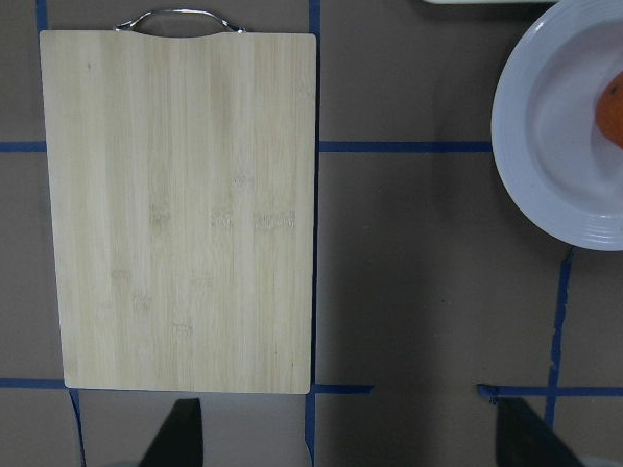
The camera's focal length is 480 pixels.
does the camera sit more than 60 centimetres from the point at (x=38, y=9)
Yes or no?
no

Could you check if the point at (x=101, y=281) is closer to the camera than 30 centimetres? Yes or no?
no

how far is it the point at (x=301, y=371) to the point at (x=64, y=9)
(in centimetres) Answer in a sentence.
Measured point to point, the point at (x=301, y=371) and the point at (x=64, y=9) are 38.9 centimetres apart.

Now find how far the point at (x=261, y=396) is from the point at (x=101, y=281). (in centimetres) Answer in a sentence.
The actual distance between the point at (x=101, y=281) and the point at (x=261, y=396) is close to 18.9 centimetres.

